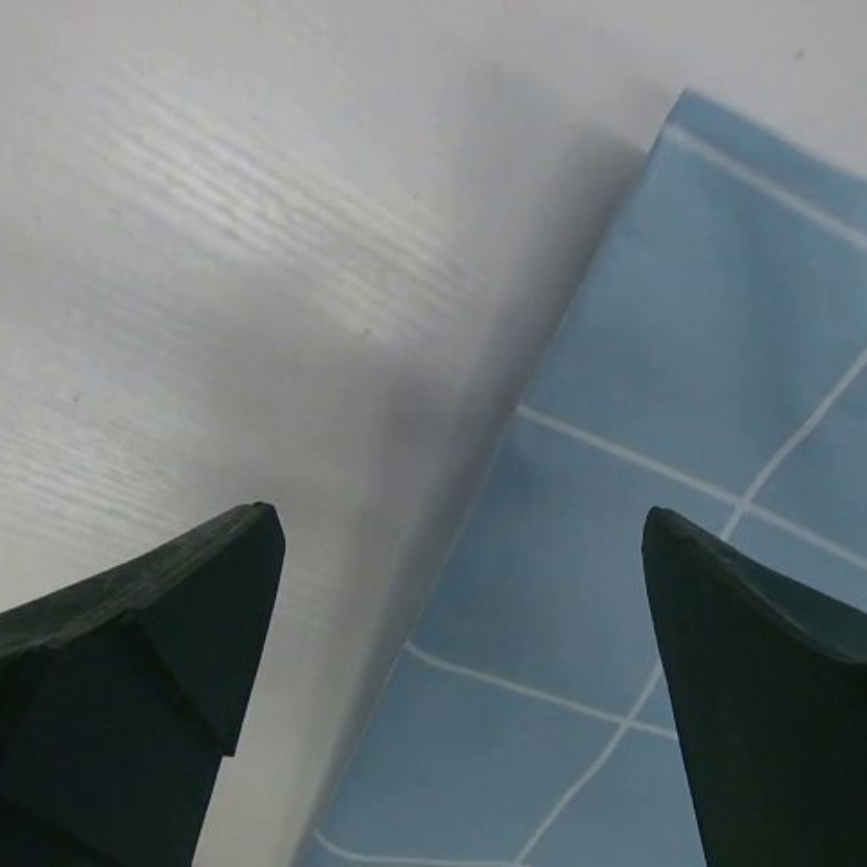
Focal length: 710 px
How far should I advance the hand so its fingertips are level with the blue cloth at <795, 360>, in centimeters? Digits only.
7.3

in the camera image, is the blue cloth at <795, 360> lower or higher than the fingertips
higher

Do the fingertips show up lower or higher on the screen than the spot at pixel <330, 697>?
higher

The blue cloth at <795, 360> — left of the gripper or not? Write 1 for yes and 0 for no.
0

